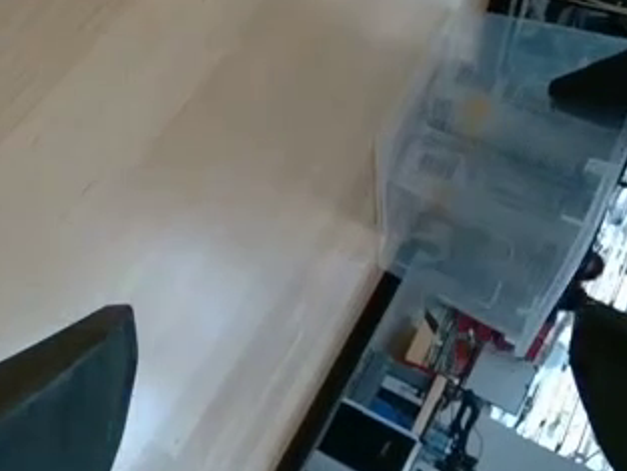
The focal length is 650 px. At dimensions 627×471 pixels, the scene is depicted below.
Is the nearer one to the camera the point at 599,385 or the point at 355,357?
the point at 599,385

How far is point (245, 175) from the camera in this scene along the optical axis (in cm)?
29.0

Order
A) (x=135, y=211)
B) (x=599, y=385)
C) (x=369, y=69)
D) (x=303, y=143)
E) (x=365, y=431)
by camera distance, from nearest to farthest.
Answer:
(x=599, y=385), (x=135, y=211), (x=303, y=143), (x=369, y=69), (x=365, y=431)

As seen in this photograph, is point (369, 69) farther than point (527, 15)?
No

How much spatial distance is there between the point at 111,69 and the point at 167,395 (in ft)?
0.57

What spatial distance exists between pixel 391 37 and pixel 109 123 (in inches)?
9.88

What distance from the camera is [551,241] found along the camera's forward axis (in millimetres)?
389

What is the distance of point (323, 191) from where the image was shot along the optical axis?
398 mm

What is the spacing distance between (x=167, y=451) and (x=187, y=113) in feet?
0.62

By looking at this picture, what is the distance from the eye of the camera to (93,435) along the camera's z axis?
0.292 ft

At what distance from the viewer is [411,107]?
496 millimetres

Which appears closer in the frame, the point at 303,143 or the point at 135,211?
the point at 135,211

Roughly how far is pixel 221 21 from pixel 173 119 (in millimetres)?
39

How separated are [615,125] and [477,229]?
104 mm

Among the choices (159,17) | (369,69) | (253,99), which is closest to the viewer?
(159,17)

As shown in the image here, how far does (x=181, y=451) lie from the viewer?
1.152 feet

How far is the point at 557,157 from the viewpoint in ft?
1.35

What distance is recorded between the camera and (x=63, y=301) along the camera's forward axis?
20.5cm

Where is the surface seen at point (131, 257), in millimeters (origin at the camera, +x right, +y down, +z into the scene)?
(-66, 8, 232)

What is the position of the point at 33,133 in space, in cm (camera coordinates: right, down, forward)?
(-7.3, -2.6, 16.6)

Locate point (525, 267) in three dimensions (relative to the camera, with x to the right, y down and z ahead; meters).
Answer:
(0.129, 0.019, 0.399)

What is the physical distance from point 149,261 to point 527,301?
9.55 inches

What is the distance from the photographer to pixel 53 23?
0.16 meters
